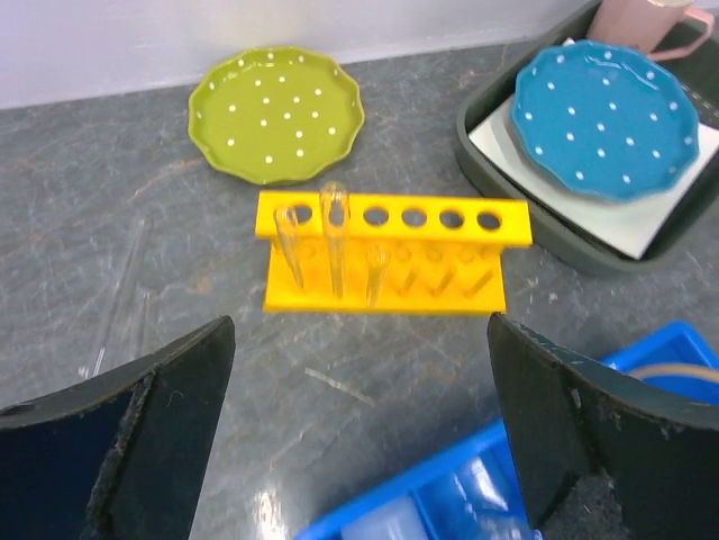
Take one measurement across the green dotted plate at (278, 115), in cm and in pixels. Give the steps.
Actual size: about 19.2 cm
Opposite edges: (189, 121), (363, 111)
Size in pixels = sqrt((363 - 189)^2 + (121 - 111)^2) = 174 px
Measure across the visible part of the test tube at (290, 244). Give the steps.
Actual size: about 7.4 cm
Opposite edges: (283, 207), (299, 287)
Size in pixels = sqrt((299 - 283)^2 + (287 - 207)^2) = 82 px
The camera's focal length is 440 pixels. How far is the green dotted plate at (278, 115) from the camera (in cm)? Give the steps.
Depth = focal length * actual size / size in pixels = 440 * 19.2 / 174 = 48.6 cm
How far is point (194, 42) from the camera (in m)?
0.497
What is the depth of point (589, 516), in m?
0.083
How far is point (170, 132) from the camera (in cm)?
50.1
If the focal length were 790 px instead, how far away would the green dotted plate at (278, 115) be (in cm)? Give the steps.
Depth = focal length * actual size / size in pixels = 790 * 19.2 / 174 = 87.2 cm
